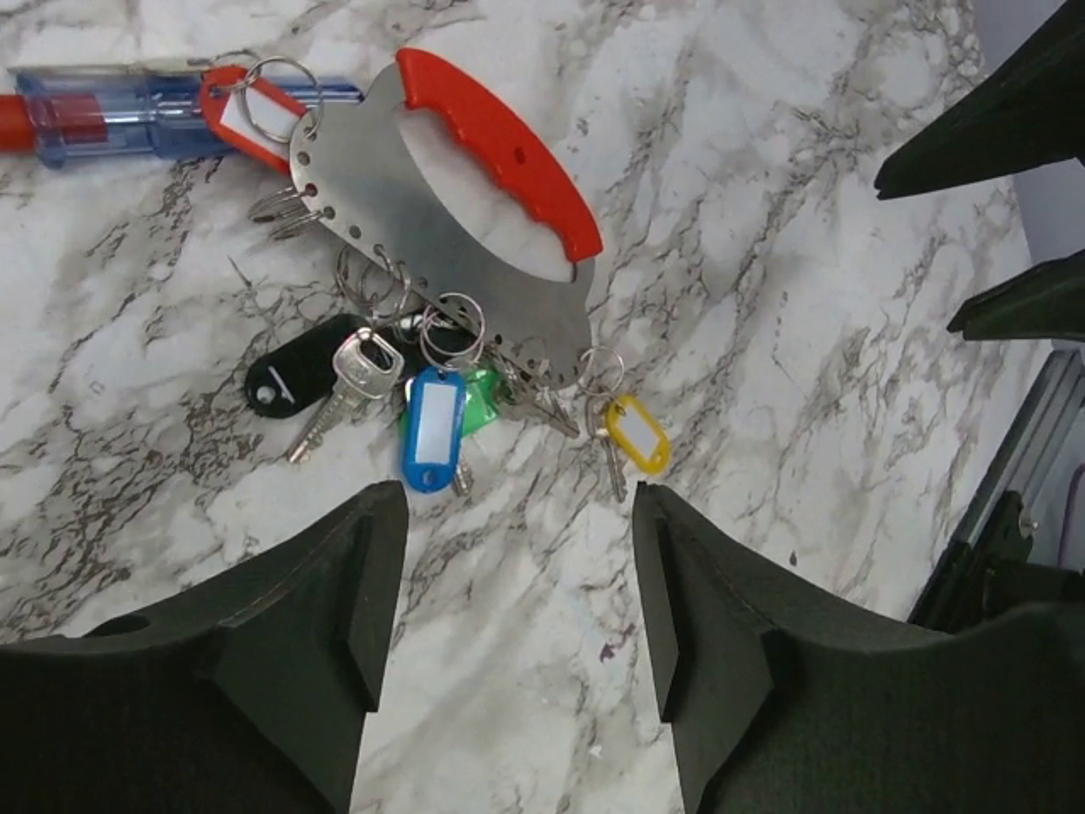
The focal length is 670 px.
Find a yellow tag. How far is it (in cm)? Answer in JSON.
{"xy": [634, 431], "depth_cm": 32.0}
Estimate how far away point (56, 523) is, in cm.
18.9
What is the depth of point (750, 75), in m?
0.37
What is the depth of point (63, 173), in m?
0.19
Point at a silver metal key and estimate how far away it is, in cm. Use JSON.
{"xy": [363, 382], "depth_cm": 24.0}
